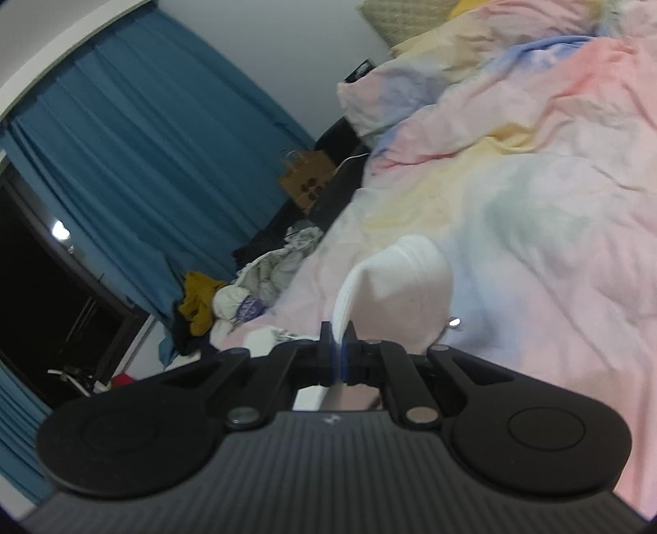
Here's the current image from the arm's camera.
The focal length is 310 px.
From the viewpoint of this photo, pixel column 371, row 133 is 97.6 centimetres away.
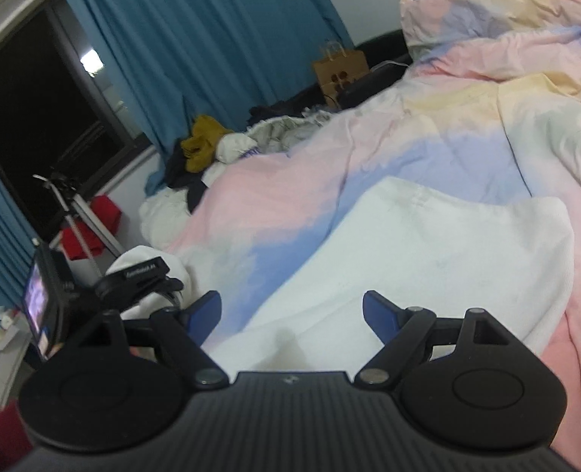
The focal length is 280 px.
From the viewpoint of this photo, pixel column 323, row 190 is 41.1 centimetres away.
